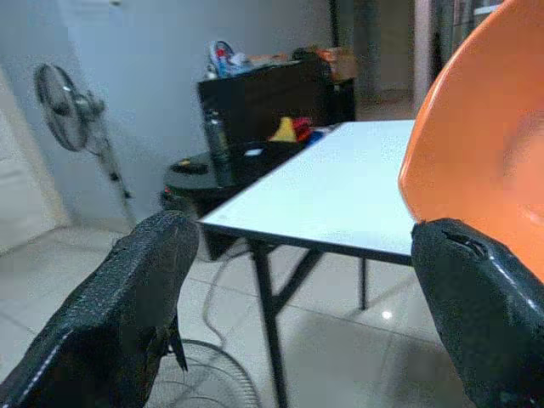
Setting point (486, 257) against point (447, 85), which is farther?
point (447, 85)

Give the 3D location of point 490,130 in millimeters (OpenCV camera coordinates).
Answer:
(135, -46, 218)

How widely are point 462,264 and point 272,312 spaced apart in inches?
24.82

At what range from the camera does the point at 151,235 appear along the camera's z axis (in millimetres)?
78

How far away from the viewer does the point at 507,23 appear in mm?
186

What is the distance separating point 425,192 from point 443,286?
0.139m

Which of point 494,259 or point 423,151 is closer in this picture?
point 494,259

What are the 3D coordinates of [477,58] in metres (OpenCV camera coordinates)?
(0.115, -0.083, 0.197)

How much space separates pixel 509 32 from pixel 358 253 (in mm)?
289

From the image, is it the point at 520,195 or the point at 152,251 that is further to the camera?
the point at 520,195

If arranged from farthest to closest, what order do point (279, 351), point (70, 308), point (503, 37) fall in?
1. point (279, 351)
2. point (503, 37)
3. point (70, 308)

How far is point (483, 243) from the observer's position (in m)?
0.074

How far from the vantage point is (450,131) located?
21.3cm

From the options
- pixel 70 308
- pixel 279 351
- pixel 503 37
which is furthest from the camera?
pixel 279 351

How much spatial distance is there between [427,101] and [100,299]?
208mm

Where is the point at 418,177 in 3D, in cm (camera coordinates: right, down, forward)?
(8.6, -1.6, 21.1)

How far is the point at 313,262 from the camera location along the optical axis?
2.468 ft

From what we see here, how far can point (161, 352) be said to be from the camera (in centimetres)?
7.8

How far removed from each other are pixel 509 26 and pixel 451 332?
0.186 m

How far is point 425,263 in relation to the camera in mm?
93

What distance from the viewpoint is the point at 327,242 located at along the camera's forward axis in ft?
1.481

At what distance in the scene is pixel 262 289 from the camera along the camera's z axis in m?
0.653

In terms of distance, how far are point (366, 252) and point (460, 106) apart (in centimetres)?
24.6
